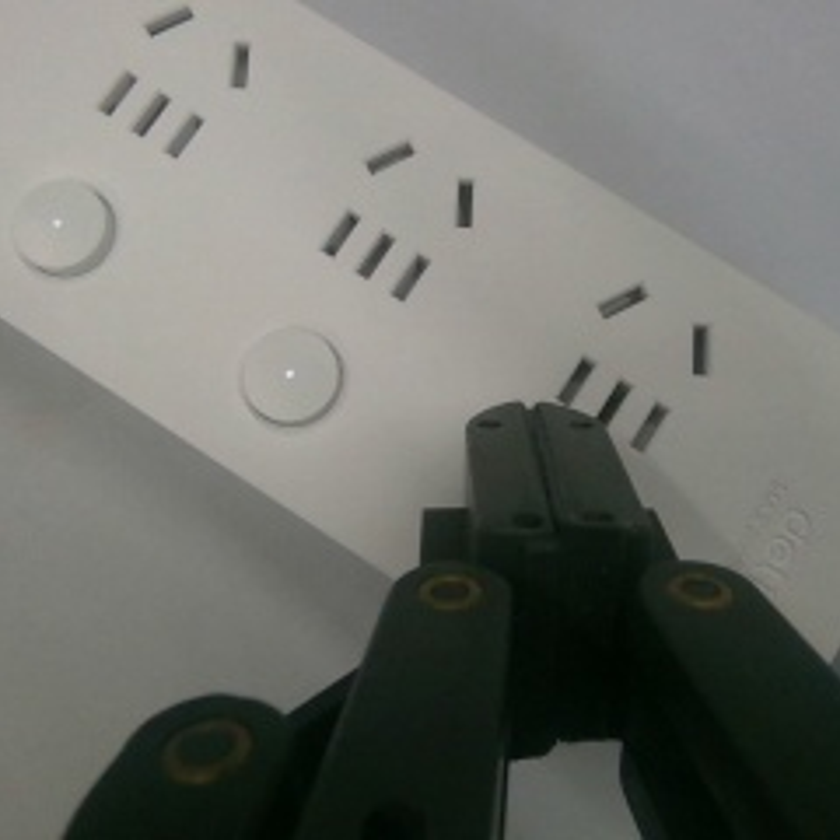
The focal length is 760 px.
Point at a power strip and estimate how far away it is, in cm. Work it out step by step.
Location: (295, 253)
Edges: (200, 446), (422, 81)
Apparent size = √((422 - 200)² + (446 - 81)²) = 427 px
Physical size ≈ 6.5 cm
Depth = focal length × physical size / apparent size = 760 × 6.5 / 427 = 11.6 cm
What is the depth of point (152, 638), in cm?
13.8
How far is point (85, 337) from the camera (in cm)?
11.3
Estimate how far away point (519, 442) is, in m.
0.09
